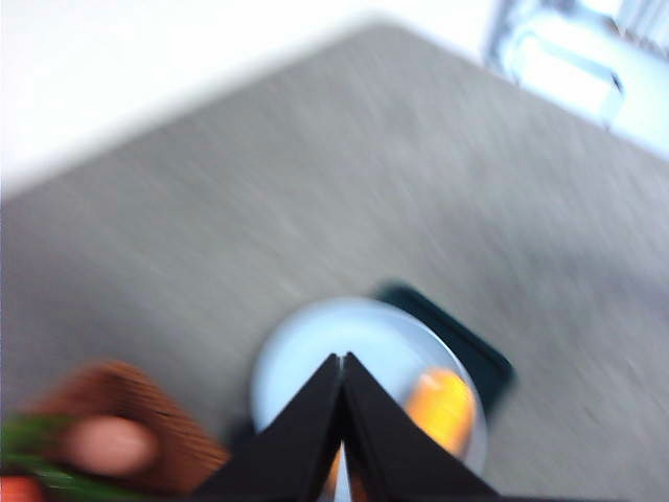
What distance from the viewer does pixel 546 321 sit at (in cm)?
55.2

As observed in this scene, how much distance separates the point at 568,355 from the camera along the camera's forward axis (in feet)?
1.73

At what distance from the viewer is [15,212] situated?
1.876ft

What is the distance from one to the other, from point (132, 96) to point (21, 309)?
31.9cm

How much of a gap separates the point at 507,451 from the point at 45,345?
45.6 centimetres

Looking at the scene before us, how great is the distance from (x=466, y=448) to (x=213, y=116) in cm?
58.4

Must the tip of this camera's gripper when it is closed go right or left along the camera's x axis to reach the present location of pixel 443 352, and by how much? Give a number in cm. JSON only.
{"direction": "right", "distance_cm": 10.4}

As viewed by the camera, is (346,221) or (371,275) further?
(346,221)

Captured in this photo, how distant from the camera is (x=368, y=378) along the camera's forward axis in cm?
10.6

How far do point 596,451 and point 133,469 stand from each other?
41.6 cm

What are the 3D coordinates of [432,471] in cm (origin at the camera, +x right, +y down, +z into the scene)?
(1.4, 3.3, 7.2)

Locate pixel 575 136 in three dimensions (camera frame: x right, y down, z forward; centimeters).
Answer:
(39.7, -19.6, 81.4)

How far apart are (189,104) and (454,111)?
439 millimetres

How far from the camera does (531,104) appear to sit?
86.5 centimetres

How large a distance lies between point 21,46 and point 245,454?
592 millimetres

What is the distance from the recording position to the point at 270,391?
0.45m

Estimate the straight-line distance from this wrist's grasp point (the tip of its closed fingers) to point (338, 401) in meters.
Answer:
0.02

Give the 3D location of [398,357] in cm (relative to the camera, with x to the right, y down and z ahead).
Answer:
(5.9, 11.1, 49.7)

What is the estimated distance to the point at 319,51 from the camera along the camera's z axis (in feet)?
2.97

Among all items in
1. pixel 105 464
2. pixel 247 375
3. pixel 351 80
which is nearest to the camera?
pixel 105 464

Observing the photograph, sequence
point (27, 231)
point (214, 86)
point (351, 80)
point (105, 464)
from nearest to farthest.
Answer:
point (105, 464) < point (27, 231) < point (214, 86) < point (351, 80)

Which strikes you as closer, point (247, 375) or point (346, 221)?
point (247, 375)

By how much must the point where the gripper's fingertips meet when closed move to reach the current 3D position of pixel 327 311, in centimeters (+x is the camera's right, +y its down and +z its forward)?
(-1.7, 3.6, 40.2)

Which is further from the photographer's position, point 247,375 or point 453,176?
point 453,176

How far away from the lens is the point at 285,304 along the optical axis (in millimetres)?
529

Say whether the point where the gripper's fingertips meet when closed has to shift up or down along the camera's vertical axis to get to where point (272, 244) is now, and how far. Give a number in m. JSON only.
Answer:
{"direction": "up", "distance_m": 0.039}

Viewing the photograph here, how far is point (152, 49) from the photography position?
633mm
